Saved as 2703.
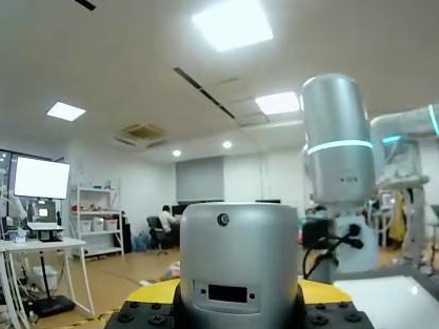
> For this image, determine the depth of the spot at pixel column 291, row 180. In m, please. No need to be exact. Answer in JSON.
{"answer_m": 4.9}
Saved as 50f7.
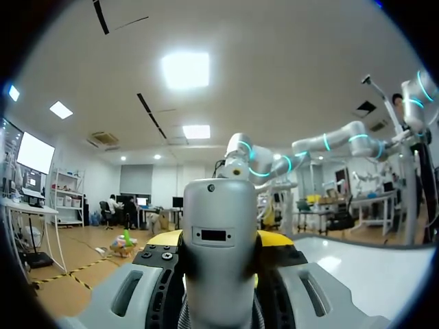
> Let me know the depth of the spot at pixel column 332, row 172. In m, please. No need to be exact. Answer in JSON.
{"answer_m": 4.6}
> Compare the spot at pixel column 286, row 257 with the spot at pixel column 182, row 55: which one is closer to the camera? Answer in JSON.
{"answer": "spot at pixel column 286, row 257"}
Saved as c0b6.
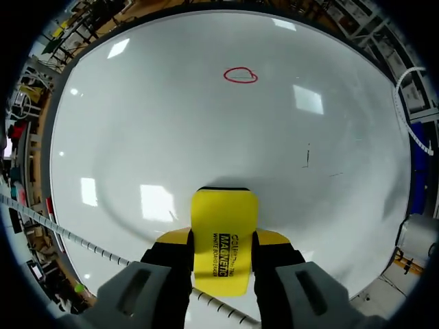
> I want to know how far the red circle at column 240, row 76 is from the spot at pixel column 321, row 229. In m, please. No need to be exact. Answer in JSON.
{"answer_m": 0.2}
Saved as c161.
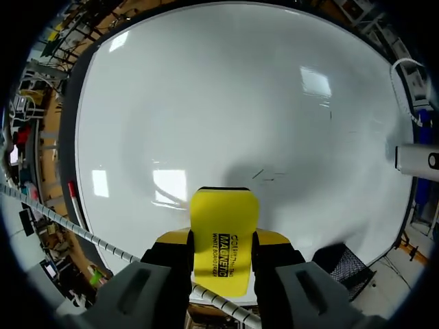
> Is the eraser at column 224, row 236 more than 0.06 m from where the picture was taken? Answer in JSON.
{"answer": true}
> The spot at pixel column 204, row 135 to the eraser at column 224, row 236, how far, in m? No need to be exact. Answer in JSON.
{"answer_m": 0.1}
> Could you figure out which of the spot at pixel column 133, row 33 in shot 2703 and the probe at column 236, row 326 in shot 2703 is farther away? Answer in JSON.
{"answer": "spot at pixel column 133, row 33 in shot 2703"}
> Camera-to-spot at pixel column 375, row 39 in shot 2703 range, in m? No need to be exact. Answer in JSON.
{"answer_m": 1.7}
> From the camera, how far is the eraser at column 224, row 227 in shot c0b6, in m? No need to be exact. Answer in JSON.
{"answer_m": 0.1}
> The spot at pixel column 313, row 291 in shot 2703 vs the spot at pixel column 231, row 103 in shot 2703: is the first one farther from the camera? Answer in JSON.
{"answer": false}
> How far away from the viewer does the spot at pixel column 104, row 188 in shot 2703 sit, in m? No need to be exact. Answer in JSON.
{"answer_m": 4.5}
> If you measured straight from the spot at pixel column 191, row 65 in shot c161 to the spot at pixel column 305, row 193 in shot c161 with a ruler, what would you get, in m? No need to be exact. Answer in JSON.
{"answer_m": 0.2}
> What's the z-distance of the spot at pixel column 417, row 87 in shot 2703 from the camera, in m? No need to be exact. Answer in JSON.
{"answer_m": 2.2}
